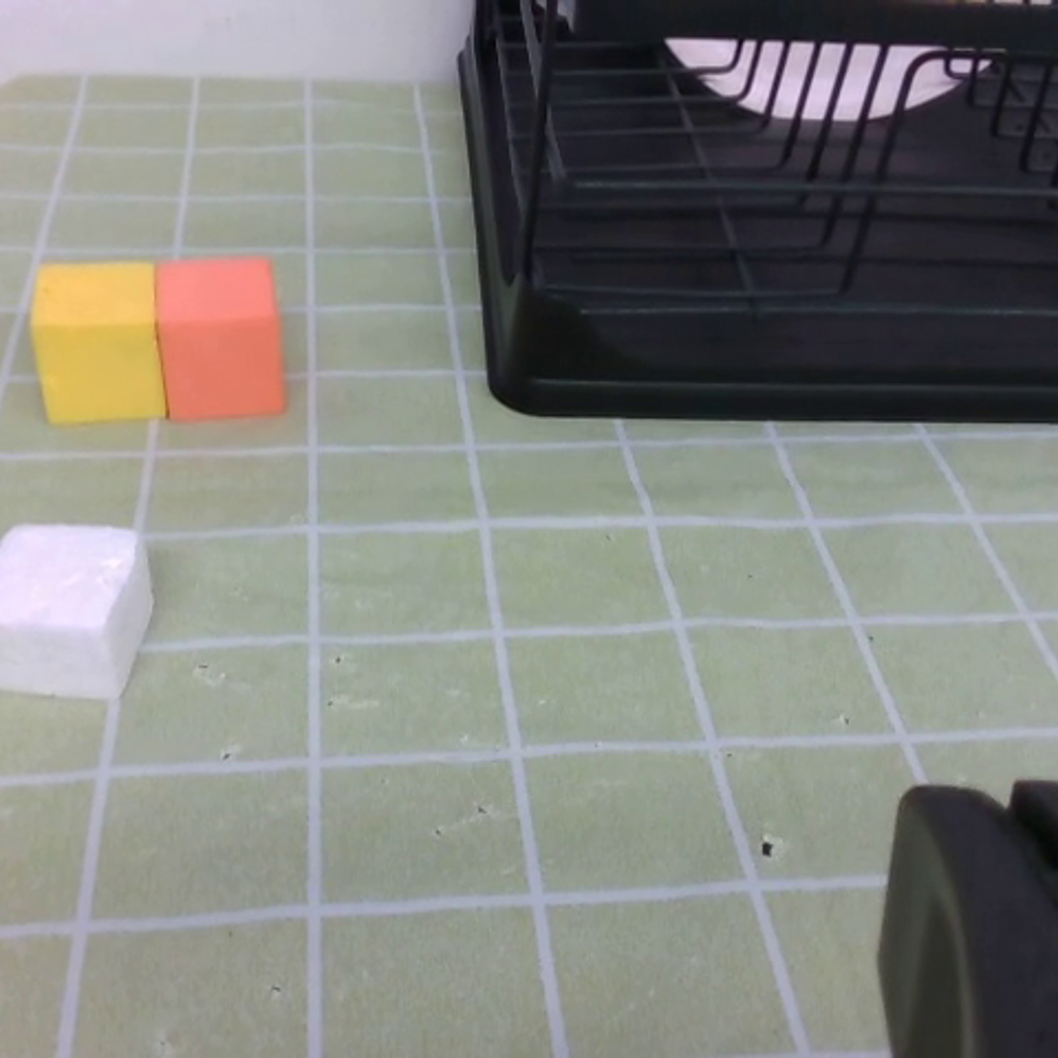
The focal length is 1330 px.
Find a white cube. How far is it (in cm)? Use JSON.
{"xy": [60, 611], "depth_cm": 32.0}
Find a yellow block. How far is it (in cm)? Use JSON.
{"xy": [95, 309], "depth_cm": 40.3}
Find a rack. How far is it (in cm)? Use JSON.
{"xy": [973, 254], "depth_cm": 47.5}
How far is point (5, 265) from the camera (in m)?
0.489
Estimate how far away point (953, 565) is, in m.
0.387
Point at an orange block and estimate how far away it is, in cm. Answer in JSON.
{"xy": [217, 314], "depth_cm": 40.4}
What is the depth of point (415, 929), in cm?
29.0
